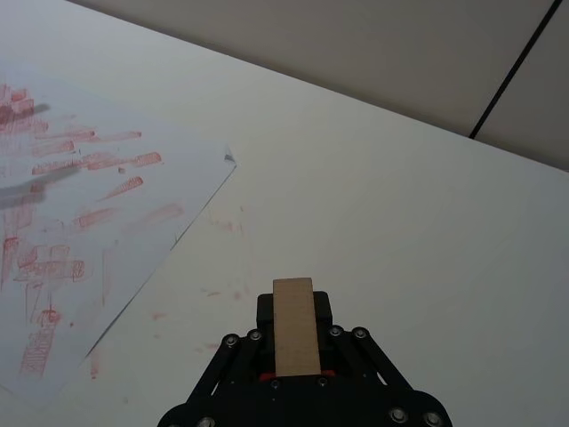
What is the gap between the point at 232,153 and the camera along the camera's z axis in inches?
11.76

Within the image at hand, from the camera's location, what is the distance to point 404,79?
13.26 inches

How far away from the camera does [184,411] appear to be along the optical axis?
10.2cm

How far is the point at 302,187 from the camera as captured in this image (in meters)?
0.288

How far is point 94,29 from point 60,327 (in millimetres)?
319

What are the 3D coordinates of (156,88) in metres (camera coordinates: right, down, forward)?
(-0.125, -0.120, 0.332)

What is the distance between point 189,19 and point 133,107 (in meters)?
0.147

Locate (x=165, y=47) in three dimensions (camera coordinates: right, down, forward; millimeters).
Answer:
(-128, -176, 369)

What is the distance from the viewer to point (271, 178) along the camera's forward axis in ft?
0.950

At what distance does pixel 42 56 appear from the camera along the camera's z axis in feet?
1.122

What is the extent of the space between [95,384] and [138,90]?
25.3cm

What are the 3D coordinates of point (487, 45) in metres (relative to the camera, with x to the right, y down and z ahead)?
(0.168, -0.140, 0.288)

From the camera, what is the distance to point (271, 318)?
147mm

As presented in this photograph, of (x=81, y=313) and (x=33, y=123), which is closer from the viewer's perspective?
(x=81, y=313)

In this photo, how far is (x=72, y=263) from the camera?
0.236 m

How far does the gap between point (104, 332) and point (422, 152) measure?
11.44 inches

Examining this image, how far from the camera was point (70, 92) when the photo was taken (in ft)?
1.049

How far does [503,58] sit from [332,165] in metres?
0.169

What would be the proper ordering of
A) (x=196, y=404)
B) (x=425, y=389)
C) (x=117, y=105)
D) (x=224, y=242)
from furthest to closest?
(x=117, y=105), (x=224, y=242), (x=425, y=389), (x=196, y=404)

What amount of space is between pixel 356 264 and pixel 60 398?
0.656 feet

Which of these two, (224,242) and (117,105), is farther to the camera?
(117,105)

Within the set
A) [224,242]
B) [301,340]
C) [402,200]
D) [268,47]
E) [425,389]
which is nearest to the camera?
[301,340]

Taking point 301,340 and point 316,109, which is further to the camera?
point 316,109
